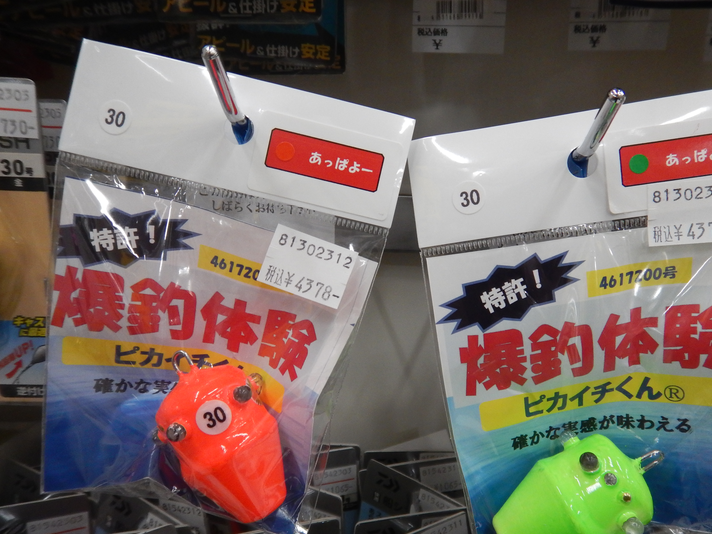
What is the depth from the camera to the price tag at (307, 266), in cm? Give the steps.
Opposite edges: (267, 251), (347, 281)
Physical size across the line of sight: about 2.3 cm
Size in pixels = sqrt((347 - 267)^2 + (281 - 251)^2) = 85 px
Focal length: about 560 px
Depth = focal length * physical size / size in pixels = 560 * 2.3 / 85 = 15.2 cm
